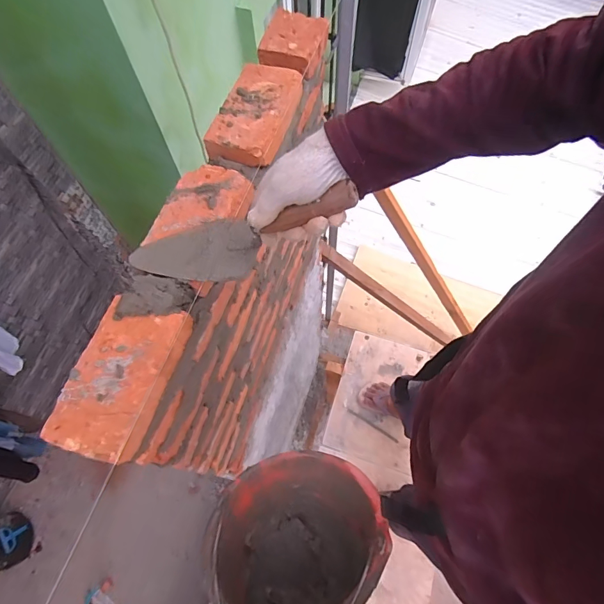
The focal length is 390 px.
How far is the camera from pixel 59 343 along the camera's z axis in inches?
90.01

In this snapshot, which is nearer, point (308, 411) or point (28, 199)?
point (28, 199)

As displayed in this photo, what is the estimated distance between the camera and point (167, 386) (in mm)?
503

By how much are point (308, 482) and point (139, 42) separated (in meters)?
1.345

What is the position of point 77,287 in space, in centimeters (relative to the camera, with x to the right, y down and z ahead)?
(-134.8, -8.6, 235.4)

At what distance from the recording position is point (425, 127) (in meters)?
0.358

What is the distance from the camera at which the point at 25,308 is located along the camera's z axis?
200.0 centimetres

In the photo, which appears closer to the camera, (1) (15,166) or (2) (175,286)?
(2) (175,286)

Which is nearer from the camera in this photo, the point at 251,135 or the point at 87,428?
the point at 87,428

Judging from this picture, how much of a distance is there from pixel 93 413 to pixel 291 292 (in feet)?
2.296

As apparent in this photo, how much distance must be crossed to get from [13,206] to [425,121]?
203.7 centimetres

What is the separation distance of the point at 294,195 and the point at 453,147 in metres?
0.158

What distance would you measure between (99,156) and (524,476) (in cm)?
191.4

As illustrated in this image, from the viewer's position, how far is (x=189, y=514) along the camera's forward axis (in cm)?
217.3

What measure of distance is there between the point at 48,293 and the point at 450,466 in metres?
2.367

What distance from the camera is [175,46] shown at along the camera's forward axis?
1766mm

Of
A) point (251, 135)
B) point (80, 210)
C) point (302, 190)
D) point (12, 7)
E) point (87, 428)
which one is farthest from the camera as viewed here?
point (80, 210)

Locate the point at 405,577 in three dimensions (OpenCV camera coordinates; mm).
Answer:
(286, 757, 1079)

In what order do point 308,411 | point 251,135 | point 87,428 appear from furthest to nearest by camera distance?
1. point 308,411
2. point 251,135
3. point 87,428

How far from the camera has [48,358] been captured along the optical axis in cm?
221.3

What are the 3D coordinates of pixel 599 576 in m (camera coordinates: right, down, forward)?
(0.129, 0.119, 0.170)

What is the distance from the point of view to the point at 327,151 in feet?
1.250

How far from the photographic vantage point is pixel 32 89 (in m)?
1.429
